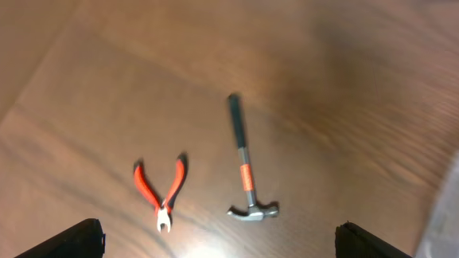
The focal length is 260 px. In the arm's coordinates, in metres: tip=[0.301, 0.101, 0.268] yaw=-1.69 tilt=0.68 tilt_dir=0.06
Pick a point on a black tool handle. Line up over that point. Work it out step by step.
Black tool handle: pixel (233, 99)
Going straight down, the gripper lands at: (246, 208)
Offset right in the image ≈ -0.017 m
Offset up in the image ≈ 0.159 m
Image right, in the arm's axes = (cos(yaw), sin(yaw)) = (cos(-1.69), sin(-1.69)) = (-0.119, -0.993)
Image up, in the arm's axes = (-sin(yaw), cos(yaw)) = (0.993, -0.119)
Move = offset right × image right + offset up × image up = -0.017 × (-0.119, -0.993) + 0.159 × (0.993, -0.119) = (0.160, -0.002) m
Goal = tip + move = (0.301, 0.101) + (0.160, -0.002) = (0.461, 0.099) m
Distance to move = √(0.160² + (-0.002)²) = 0.160 m
Lined up before the move (within 0.02 m)? 0.160 ≥ 0.02, so no
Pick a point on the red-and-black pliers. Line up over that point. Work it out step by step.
Red-and-black pliers: pixel (163, 207)
Going straight down, the gripper lands at: (246, 208)
Offset right in the image ≈ -0.119 m
Offset up in the image ≈ -0.001 m
Image right, in the arm's axes = (cos(yaw), sin(yaw)) = (cos(-1.69), sin(-1.69)) = (-0.119, -0.993)
Image up, in the arm's axes = (-sin(yaw), cos(yaw)) = (0.993, -0.119)
Move = offset right × image right + offset up × image up = -0.119 × (-0.119, -0.993) + (-0.001) × (0.993, -0.119) = (0.013, 0.118) m
Goal = tip + move = (0.301, 0.101) + (0.013, 0.118) = (0.314, 0.219) m
Distance to move = √(0.013² + 0.118²) = 0.119 m
Lined up before the move (within 0.02 m)? 0.119 ≥ 0.02, so no
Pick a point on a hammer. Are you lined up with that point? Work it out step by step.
Hammer: pixel (260, 211)
Going straight down, the gripper lands at: (246, 208)
Offset right in the image ≈ 0.020 m
Offset up in the image ≈ -0.004 m
Image right, in the arm's axes = (cos(yaw), sin(yaw)) = (cos(-1.69), sin(-1.69)) = (-0.119, -0.993)
Image up, in the arm's axes = (-sin(yaw), cos(yaw)) = (0.993, -0.119)
Move = offset right × image right + offset up × image up = 0.020 × (-0.119, -0.993) + (-0.004) × (0.993, -0.119) = (-0.006, -0.019) m
Goal = tip + move = (0.301, 0.101) + (-0.006, -0.019) = (0.295, 0.082) m
Distance to move = √((-0.006)² + (-0.019)²) = 0.01992 m
Lined up (within 0.02 m)? 0.01992 < 0.02, so yes
